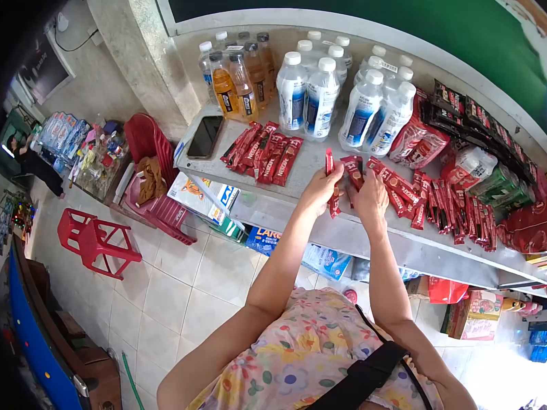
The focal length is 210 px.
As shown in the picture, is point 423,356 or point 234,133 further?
point 234,133

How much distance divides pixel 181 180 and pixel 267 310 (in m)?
0.69

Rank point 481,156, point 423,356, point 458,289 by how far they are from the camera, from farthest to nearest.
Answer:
point 458,289 → point 481,156 → point 423,356

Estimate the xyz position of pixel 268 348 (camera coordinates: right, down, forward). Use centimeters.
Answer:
(-1.1, 16.2, 19.9)

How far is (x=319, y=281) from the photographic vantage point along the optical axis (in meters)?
1.29

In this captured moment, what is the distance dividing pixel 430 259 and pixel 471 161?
2.067 feet

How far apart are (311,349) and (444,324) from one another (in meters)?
1.71

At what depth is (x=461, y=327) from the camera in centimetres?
79.9

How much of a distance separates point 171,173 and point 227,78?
0.66 meters

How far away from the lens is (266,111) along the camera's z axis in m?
0.57

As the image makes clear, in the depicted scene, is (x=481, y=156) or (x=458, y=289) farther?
(x=458, y=289)

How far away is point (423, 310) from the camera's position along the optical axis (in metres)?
1.11

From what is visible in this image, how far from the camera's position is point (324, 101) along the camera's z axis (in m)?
0.37

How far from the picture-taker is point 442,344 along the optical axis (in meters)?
1.01

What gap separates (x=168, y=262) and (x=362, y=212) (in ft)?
4.92

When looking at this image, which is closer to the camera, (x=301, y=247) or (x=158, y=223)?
(x=301, y=247)

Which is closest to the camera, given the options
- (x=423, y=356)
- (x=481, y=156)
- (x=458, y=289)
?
(x=423, y=356)

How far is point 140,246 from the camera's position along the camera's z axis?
59.27 inches

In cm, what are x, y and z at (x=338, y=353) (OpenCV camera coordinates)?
(7.1, 17.5, 19.3)

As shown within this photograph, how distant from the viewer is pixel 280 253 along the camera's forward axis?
13.99 inches

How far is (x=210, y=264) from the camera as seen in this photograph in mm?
1380

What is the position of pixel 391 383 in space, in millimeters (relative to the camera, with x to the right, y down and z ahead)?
(117, 189, 134)

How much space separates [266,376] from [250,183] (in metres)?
0.39
